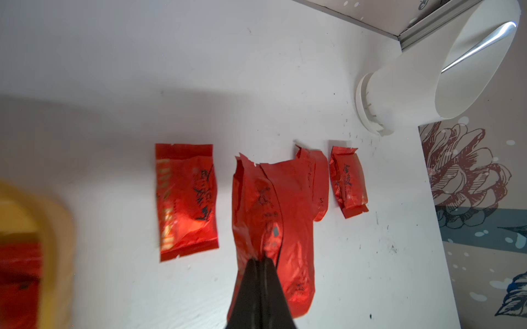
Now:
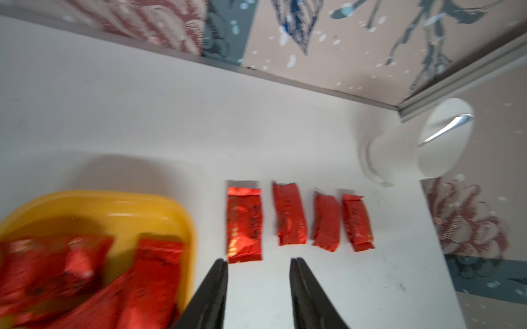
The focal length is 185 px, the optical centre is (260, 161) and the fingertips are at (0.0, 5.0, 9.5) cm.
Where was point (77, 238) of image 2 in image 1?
out of view
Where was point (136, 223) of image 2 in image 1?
out of view
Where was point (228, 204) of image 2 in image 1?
[156, 172]
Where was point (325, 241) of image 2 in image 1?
[309, 210]
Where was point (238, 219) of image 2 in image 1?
[174, 194]
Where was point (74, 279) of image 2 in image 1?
out of view
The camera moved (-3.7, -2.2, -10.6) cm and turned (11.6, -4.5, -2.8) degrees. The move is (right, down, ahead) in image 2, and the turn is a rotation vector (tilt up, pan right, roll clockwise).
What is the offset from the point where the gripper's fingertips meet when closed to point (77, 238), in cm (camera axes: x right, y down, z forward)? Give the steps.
Same point in image 1: out of view, so can't triangulate
Estimated depth ≈ 19.3 cm
Right of the camera ≈ -19.2 cm
Down from the camera ≈ 7.7 cm
From the fingertips = (right, down, depth) − fingertips = (-19.2, 7.7, 19.3) − (0.0, 5.0, 9.5) = (-19.2, 2.7, 9.8) cm
Would the fingertips close on that exact spot? no
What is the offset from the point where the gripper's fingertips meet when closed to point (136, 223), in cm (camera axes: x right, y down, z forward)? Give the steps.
Same point in image 1: out of view, so can't triangulate
Estimated depth ≈ 24.0 cm
Right of the camera ≈ -16.2 cm
Down from the camera ≈ 7.6 cm
From the fingertips = (right, down, depth) − fingertips = (-16.2, 7.6, 24.0) − (0.0, 5.0, 9.5) = (-16.2, 2.6, 14.5) cm
Would the fingertips close on that exact spot? no
